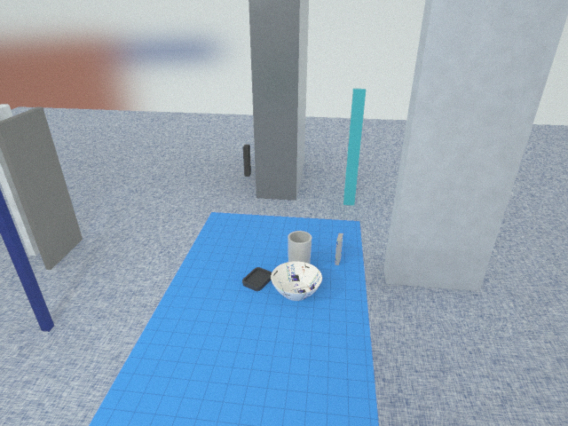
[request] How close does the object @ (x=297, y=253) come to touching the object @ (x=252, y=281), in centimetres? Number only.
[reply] 5.4
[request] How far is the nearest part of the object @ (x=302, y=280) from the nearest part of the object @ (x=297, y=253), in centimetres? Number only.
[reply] 0.7
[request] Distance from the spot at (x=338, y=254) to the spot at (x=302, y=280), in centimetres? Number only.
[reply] 12.8
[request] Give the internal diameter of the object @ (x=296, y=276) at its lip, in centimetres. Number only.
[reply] 12.3
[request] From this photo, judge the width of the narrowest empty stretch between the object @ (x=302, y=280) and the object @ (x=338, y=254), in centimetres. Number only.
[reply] 9.3
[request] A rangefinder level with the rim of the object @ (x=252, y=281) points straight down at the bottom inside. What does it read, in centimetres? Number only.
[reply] 0.8
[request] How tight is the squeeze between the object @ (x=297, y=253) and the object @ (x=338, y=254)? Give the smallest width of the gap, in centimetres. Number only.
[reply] 6.9
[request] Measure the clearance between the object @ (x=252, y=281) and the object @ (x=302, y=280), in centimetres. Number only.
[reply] 2.8
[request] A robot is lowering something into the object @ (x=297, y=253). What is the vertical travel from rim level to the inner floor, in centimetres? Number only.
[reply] 9.0
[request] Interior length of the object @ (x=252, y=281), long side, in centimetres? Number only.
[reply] 6.4
